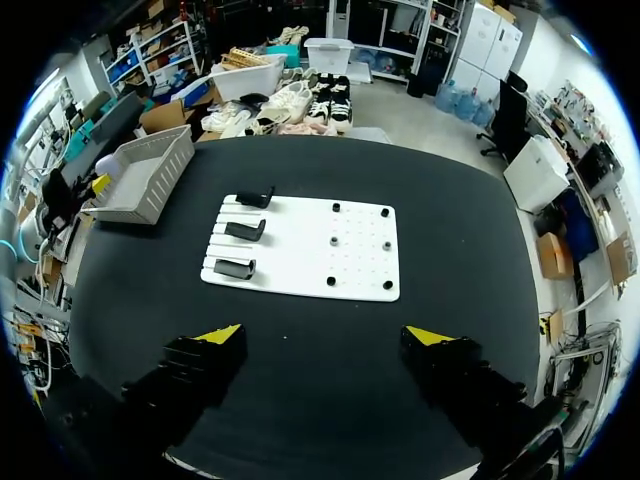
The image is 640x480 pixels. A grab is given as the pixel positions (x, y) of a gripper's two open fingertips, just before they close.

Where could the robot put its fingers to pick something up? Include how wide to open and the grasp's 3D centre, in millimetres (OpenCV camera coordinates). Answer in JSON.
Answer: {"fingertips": [[236, 286], [242, 259]], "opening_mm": 41, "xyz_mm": [-121, 31, 284]}

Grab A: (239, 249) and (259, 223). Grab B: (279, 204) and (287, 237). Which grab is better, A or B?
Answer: A

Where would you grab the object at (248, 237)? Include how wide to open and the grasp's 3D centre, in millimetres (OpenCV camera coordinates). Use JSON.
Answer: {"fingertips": [[245, 248], [251, 222]], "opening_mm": 43, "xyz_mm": [-115, -24, 306]}

